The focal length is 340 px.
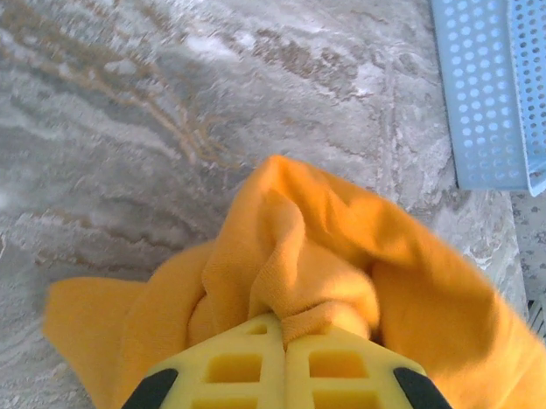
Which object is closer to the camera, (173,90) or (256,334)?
(256,334)

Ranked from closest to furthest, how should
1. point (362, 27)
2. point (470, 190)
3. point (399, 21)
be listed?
point (362, 27) < point (399, 21) < point (470, 190)

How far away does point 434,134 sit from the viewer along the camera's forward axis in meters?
0.42

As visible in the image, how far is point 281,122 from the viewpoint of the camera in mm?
262

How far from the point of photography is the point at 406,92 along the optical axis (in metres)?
0.38

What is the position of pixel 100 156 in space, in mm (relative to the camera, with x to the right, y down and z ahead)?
(-91, -25, 181)

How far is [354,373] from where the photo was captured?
0.07 meters

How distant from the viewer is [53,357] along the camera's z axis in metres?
0.16

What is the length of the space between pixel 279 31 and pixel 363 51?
109 millimetres

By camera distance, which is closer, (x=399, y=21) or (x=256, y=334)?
(x=256, y=334)

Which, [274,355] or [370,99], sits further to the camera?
[370,99]

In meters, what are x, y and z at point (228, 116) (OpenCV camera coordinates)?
(-0.030, -0.059, 0.232)

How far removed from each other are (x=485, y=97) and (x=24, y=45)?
442mm

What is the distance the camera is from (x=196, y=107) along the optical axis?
0.22 m

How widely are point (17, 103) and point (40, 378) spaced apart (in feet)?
0.42

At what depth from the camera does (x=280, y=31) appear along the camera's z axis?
0.27m

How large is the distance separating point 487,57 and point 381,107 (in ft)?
0.52

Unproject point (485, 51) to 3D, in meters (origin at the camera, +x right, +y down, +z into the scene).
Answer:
(0.244, -0.176, 0.387)

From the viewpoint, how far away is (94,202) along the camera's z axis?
17.8 centimetres

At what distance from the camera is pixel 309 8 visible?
28.7 centimetres

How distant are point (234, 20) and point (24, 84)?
138 millimetres

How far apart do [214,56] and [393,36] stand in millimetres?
237

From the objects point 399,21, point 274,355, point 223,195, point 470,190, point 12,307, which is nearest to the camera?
point 274,355
